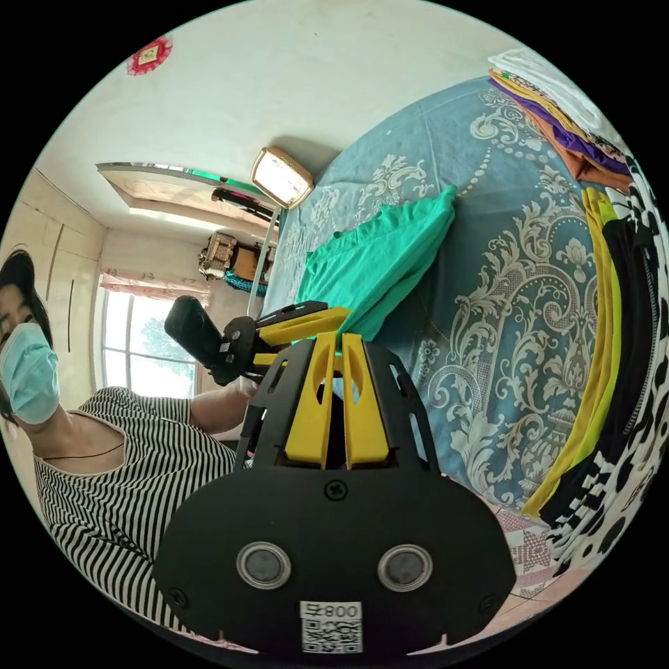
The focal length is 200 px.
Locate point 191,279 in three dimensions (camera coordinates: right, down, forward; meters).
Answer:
(-2.456, -1.010, 2.662)

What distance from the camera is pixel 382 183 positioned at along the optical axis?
1.530 feet

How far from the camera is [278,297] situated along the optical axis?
1068 mm

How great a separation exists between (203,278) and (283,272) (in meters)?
2.65

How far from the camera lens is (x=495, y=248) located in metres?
0.23

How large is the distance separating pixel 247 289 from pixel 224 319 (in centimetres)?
71.5

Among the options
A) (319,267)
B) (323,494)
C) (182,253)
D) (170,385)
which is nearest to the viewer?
(323,494)

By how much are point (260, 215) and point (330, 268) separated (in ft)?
4.14

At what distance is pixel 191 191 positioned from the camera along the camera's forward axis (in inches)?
44.76

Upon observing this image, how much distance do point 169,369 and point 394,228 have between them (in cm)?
434.6

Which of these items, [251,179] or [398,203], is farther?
[251,179]

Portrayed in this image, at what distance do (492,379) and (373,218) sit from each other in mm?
456

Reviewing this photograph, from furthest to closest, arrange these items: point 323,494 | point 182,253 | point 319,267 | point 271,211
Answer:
point 182,253
point 271,211
point 319,267
point 323,494

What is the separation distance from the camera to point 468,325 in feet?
0.85

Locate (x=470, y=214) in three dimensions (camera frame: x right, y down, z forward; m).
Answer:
(0.238, -0.221, 0.258)

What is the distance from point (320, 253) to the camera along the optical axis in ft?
2.19

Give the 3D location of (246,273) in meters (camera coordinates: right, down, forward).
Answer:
(-1.323, -0.956, 2.580)

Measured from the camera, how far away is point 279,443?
0.199 ft

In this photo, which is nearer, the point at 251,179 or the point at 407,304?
the point at 407,304

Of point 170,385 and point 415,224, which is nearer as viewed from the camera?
point 415,224

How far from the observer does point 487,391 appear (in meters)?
0.22

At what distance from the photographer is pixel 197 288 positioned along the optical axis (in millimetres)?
2739

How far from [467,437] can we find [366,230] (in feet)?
1.66
